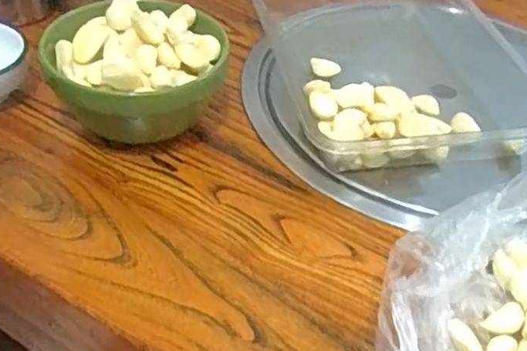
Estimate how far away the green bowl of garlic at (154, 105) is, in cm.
52.2
